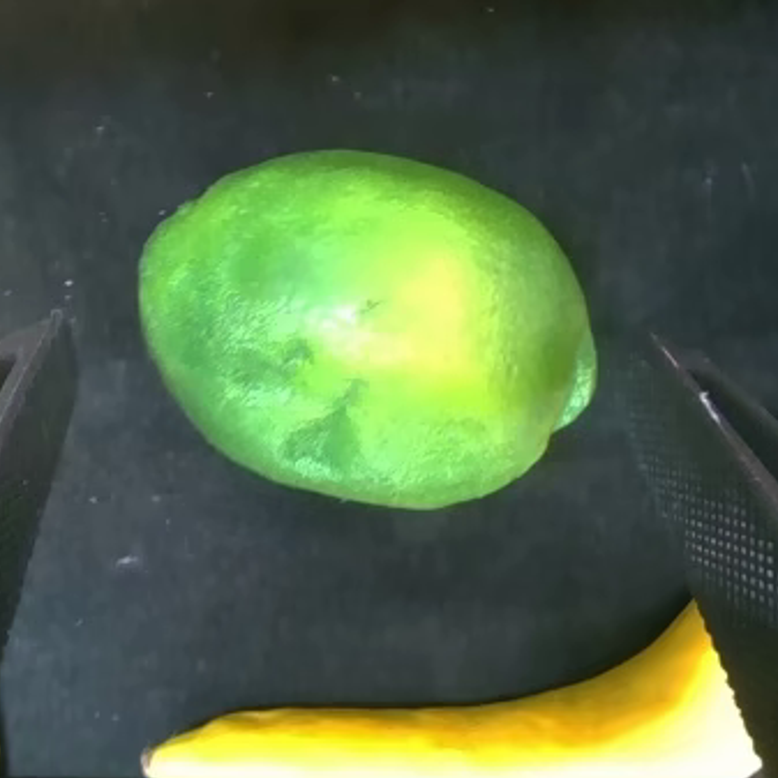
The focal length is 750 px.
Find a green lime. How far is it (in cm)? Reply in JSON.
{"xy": [365, 312], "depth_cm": 11.7}
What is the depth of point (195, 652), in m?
0.212
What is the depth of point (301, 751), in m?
0.200
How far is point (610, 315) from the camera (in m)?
0.172
